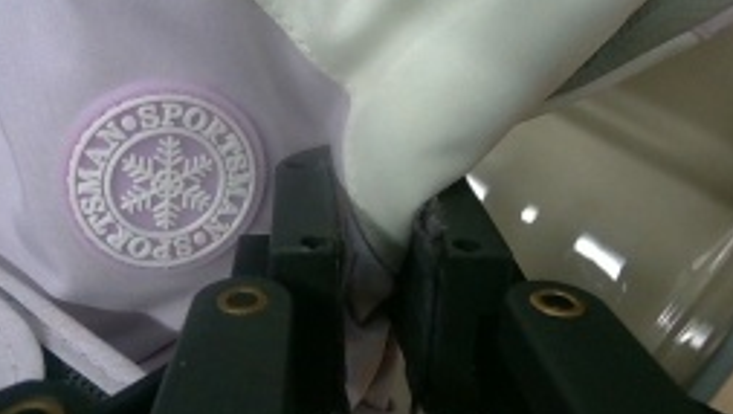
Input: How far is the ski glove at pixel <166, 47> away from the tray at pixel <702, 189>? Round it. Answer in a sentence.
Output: The vector from the ski glove at pixel <166, 47> to the tray at pixel <702, 189> has a length of 23 centimetres.
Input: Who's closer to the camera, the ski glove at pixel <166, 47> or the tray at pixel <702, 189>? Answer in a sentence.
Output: Looking at the ski glove at pixel <166, 47> and the tray at pixel <702, 189>, what sits nearer the lens is the ski glove.
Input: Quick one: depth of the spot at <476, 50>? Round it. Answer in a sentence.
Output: Seen from the camera, the spot at <476, 50> lies at a depth of 8 centimetres.
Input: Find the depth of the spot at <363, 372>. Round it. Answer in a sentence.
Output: Measured from the camera, the spot at <363, 372> is 10 centimetres away.
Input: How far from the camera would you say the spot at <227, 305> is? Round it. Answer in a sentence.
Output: The picture puts the spot at <227, 305> at a depth of 7 centimetres.
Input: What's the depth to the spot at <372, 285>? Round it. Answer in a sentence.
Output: The picture puts the spot at <372, 285> at a depth of 10 centimetres.
